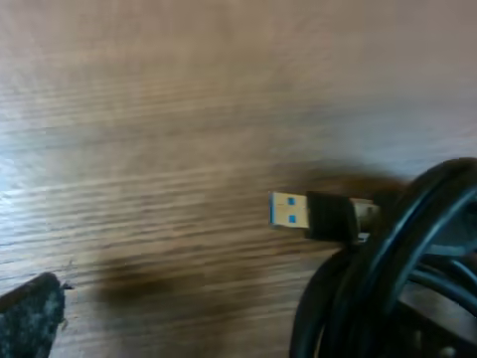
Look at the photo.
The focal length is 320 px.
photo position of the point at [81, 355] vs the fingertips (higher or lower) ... lower
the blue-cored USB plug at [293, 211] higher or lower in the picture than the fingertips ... higher
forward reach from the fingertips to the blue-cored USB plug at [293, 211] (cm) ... 3.2
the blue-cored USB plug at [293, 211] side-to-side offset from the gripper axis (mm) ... right: 34
